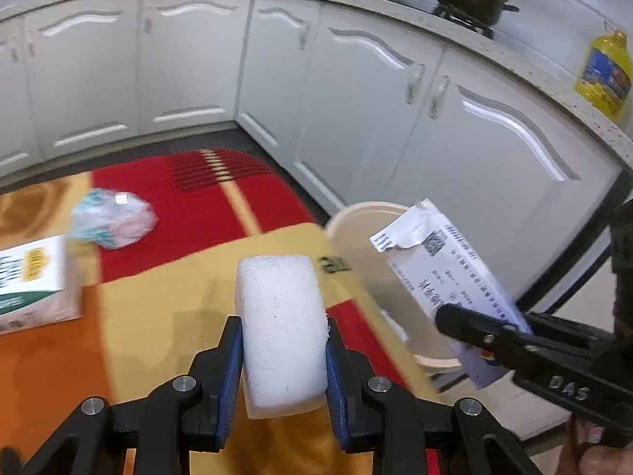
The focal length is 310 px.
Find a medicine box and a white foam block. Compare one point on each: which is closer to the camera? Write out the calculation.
Medicine box: pixel (443, 277), depth ≈ 16.2 cm
White foam block: pixel (281, 332), depth ≈ 9.5 cm
Comparison: 9.5 < 16.2
Answer: white foam block
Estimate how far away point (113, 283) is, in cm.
19.5
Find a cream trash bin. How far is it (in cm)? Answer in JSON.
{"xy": [360, 222], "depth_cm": 43.6}
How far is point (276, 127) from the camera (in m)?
1.127
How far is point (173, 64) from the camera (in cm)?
101.2
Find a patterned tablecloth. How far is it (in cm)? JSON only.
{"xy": [35, 401], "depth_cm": 12.6}
